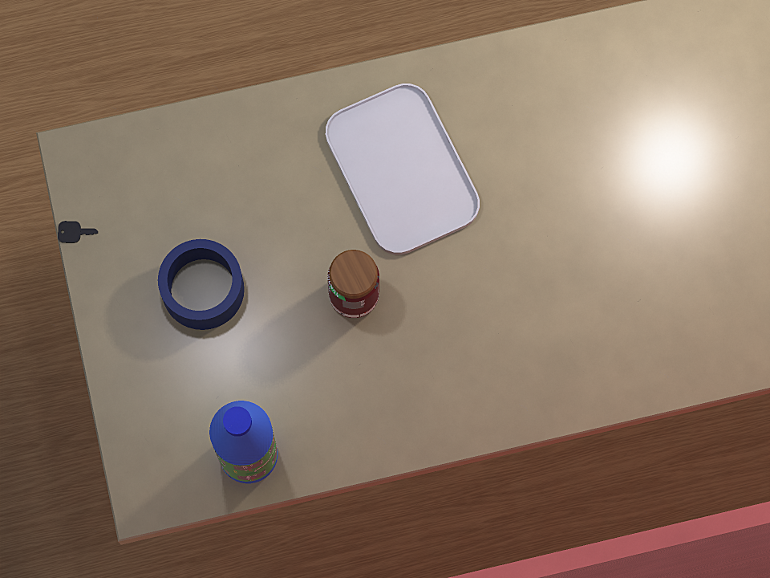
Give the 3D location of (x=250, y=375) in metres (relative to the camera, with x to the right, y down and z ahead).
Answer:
(-0.158, 0.102, 2.271)

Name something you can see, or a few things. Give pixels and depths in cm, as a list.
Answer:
- bottle [244,441]: 207.6 cm

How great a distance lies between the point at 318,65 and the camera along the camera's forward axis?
309.7 cm

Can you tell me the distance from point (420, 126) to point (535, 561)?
2.237ft

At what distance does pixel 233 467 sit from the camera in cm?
214.3

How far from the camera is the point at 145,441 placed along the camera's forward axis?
2249 mm

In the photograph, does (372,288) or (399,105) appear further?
(399,105)

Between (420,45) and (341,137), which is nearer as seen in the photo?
(341,137)

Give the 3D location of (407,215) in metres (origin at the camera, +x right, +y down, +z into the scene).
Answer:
(0.027, -0.088, 2.321)

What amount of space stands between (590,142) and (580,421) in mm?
347

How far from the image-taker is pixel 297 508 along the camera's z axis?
291.0 cm

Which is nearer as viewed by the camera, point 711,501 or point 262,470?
point 262,470

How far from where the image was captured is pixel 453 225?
7.605 feet

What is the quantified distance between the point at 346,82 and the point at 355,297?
31.2cm

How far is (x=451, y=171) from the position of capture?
233.6cm

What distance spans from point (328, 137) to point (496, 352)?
0.335m

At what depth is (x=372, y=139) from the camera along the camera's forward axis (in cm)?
234.6

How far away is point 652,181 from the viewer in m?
2.338
